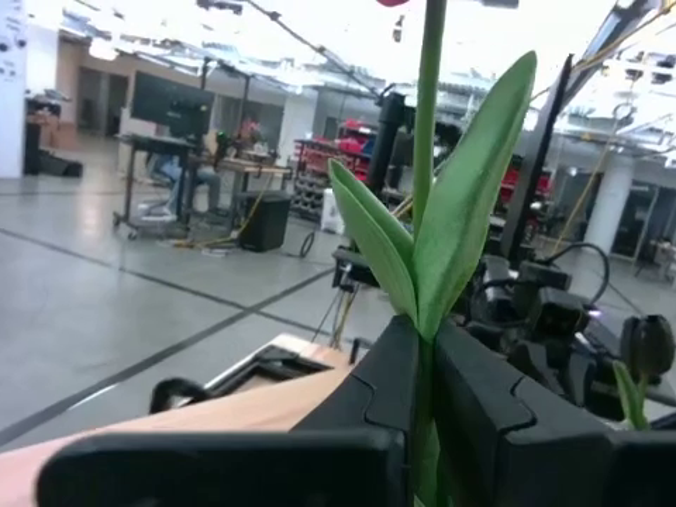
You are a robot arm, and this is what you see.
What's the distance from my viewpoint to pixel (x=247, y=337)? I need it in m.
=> 2.96 meters
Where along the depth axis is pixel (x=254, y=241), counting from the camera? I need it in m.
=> 4.63 meters
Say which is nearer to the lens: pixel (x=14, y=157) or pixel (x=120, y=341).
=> pixel (x=120, y=341)
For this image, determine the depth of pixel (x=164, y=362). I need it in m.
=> 2.53 meters
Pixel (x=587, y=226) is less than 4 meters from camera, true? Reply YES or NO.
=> NO
